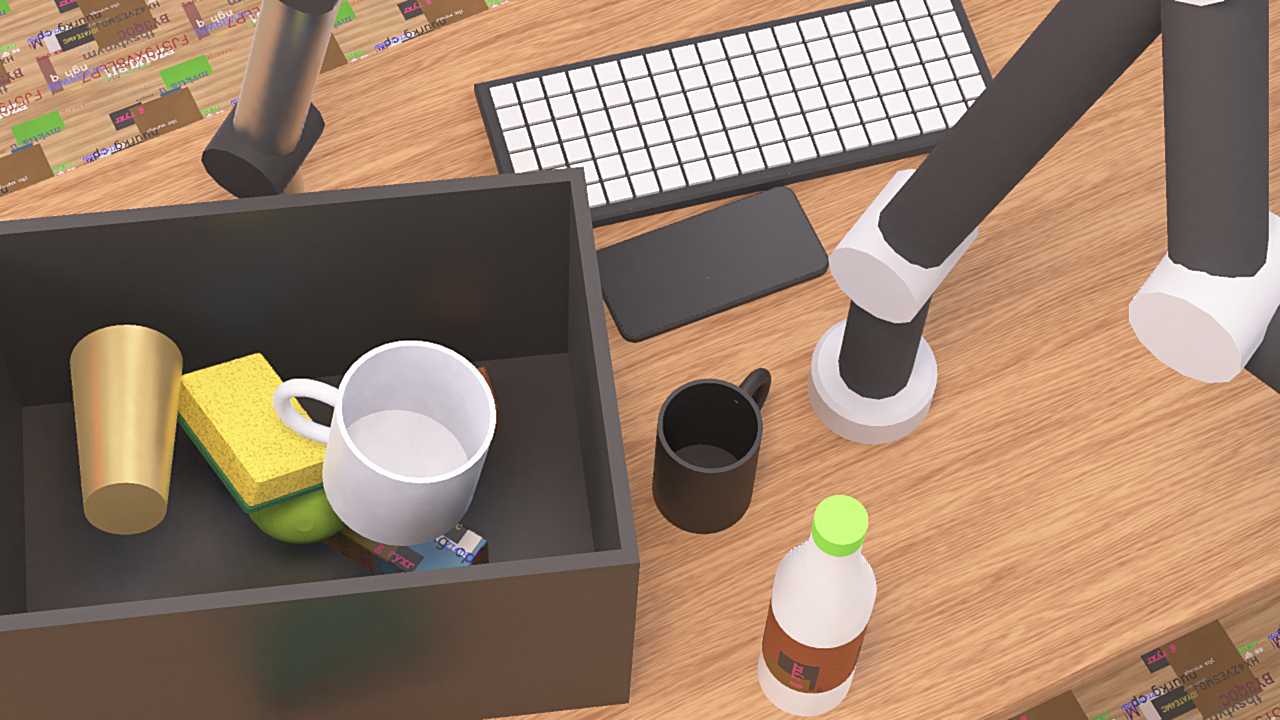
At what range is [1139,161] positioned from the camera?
183.1 cm

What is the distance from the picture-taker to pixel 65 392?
5.576 feet

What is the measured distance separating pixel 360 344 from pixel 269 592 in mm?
308

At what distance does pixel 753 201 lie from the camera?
1.796 metres

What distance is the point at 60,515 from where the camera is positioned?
5.491ft

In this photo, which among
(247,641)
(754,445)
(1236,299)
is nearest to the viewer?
(1236,299)

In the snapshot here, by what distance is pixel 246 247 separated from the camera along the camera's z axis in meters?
1.569

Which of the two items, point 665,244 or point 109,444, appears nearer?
point 109,444

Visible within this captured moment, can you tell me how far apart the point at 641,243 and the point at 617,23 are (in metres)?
0.190

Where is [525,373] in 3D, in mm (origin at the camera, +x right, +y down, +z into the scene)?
(-76, 9, 1733)

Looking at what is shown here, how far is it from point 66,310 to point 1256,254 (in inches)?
29.16

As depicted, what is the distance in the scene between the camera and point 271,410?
1552 millimetres

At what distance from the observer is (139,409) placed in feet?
4.859

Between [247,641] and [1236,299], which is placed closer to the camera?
[1236,299]

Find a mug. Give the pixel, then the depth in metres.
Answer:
(711, 441), 1.706 metres

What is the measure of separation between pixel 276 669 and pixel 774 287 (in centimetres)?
46.0

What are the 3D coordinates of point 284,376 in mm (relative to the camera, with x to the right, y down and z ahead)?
(-235, 11, 1719)

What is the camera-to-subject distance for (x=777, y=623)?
153.6 centimetres
